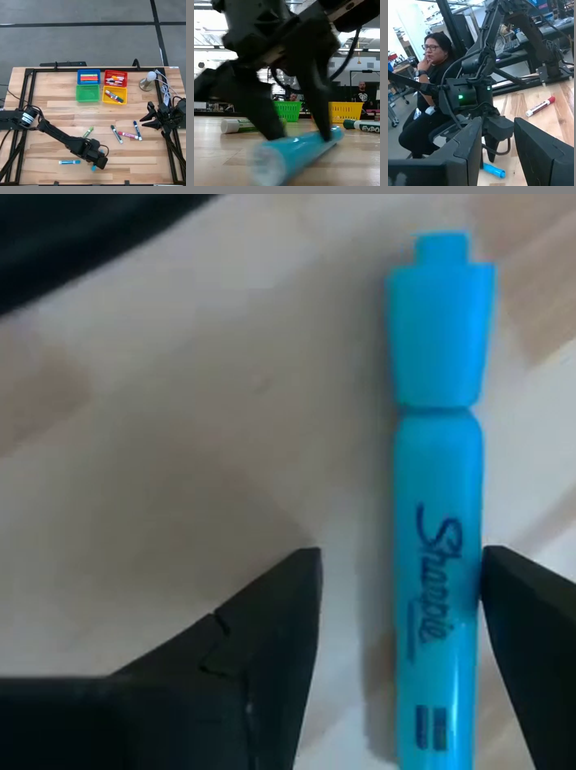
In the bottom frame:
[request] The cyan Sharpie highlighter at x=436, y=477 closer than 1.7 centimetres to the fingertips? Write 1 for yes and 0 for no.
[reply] 0
